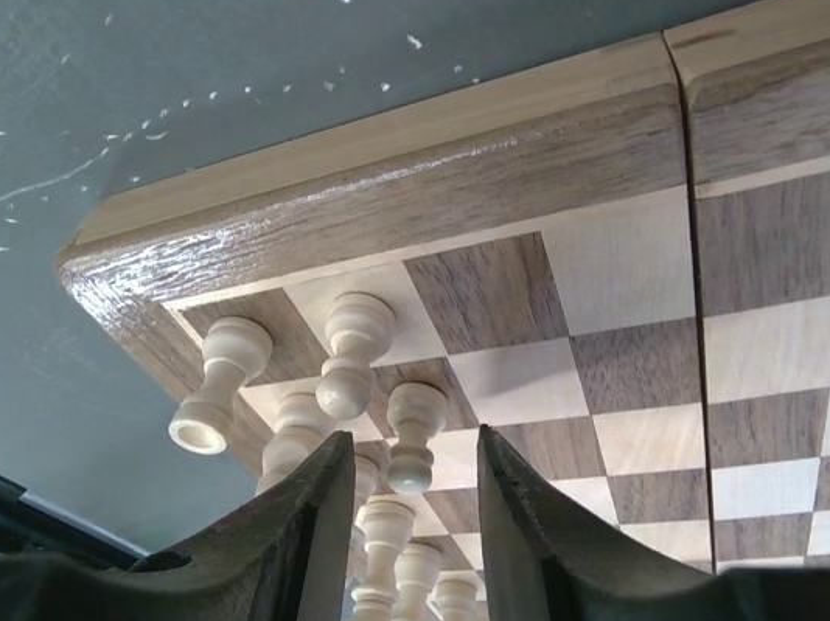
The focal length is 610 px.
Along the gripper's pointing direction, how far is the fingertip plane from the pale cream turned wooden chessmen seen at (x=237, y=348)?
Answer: I'd say 1.4 cm.
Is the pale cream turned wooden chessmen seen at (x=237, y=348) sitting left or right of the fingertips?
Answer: I'm going with left.
